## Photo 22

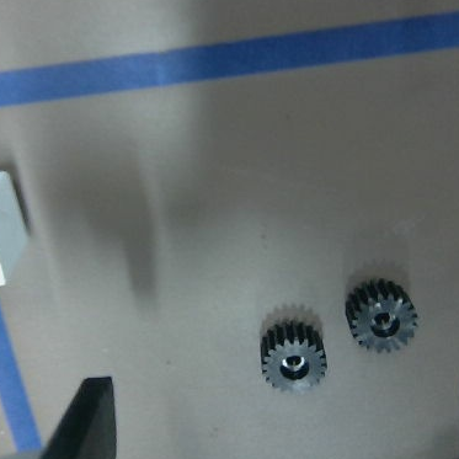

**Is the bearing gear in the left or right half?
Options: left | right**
right

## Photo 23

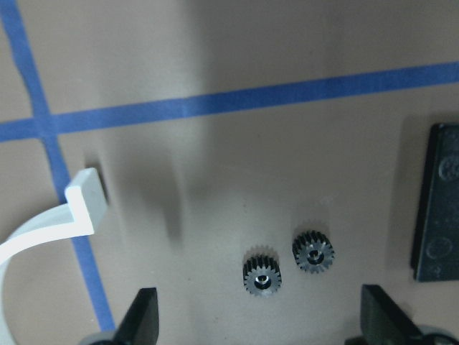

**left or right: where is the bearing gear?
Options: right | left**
right

